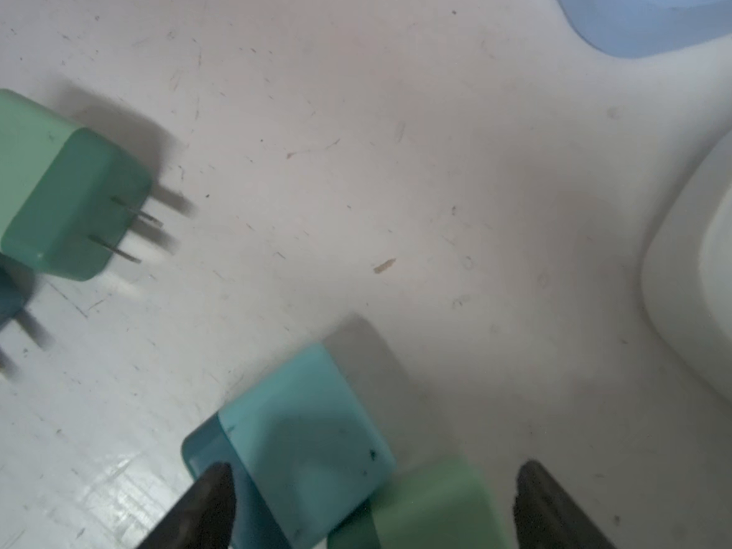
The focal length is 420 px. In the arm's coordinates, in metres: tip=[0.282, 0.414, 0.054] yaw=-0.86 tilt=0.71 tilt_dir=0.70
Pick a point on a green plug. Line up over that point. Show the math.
Green plug: pixel (433, 528)
Spot straight below the gripper: (371, 462)
Error right in the image: about 0.016 m
Error up in the image: about -0.015 m
Image right, in the arm's axes = (cos(yaw), sin(yaw)) = (cos(-0.86), sin(-0.86)) = (0.652, -0.758)
Image up, in the arm's axes = (-sin(yaw), cos(yaw)) = (0.758, 0.652)
Move = error right * image right + error up * image up = 0.016 * (0.652, -0.758) + (-0.015) * (0.758, 0.652) = (-0.001, -0.022) m
Target = tip + move = (0.282, 0.414) + (-0.001, -0.022) = (0.281, 0.392) m
Distance to move = sqrt((-0.001)^2 + (-0.022)^2) = 0.022 m
Lined up already (within 0.02 m)? 0.022 >= 0.02, so no
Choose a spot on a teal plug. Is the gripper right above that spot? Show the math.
Teal plug: pixel (298, 444)
Spot straight below the gripper: (371, 462)
Error right in the image: about -0.019 m
Error up in the image: about 0.004 m
Image right, in the arm's axes = (cos(yaw), sin(yaw)) = (cos(-0.86), sin(-0.86)) = (0.652, -0.758)
Image up, in the arm's axes = (-sin(yaw), cos(yaw)) = (0.758, 0.652)
Move = error right * image right + error up * image up = -0.019 * (0.652, -0.758) + 0.004 * (0.758, 0.652) = (-0.009, 0.017) m
Target = tip + move = (0.282, 0.414) + (-0.009, 0.017) = (0.273, 0.431) m
Distance to move = sqrt((-0.009)^2 + 0.017^2) = 0.019 m
Lined up (within 0.02 m)? 0.019 < 0.02, so yes
